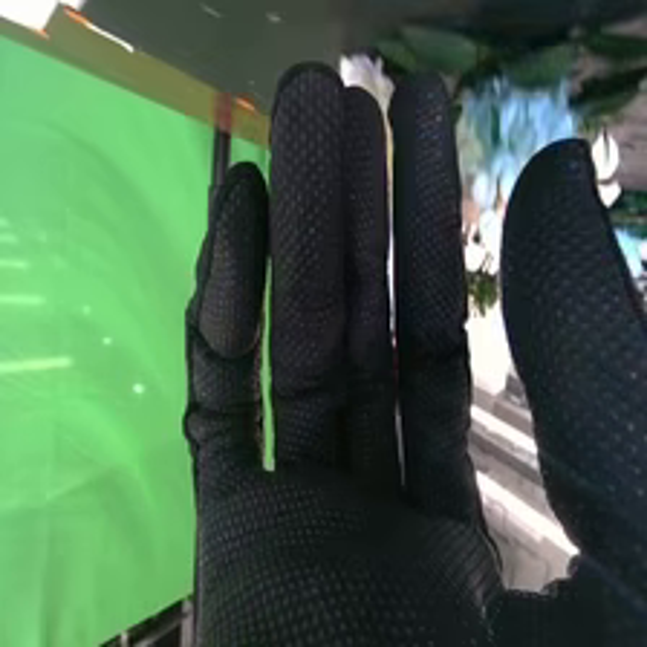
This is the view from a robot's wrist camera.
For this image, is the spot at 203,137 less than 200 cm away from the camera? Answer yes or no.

Yes.

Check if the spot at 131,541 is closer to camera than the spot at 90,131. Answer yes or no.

No.

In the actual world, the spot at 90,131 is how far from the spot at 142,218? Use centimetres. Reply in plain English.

The direct distance between the spot at 90,131 and the spot at 142,218 works out to 18.3 cm.

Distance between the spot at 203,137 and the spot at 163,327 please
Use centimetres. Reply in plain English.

Taking depth into account, the spot at 203,137 and the spot at 163,327 are 39.2 cm apart.

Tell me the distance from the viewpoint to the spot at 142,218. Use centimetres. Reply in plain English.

Relative to the camera, the spot at 142,218 sits at a depth of 102.1 cm.

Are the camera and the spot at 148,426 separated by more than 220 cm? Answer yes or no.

No.

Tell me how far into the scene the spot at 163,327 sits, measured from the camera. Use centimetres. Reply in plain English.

The estimated depth of the spot at 163,327 from the camera is 108.9 cm.

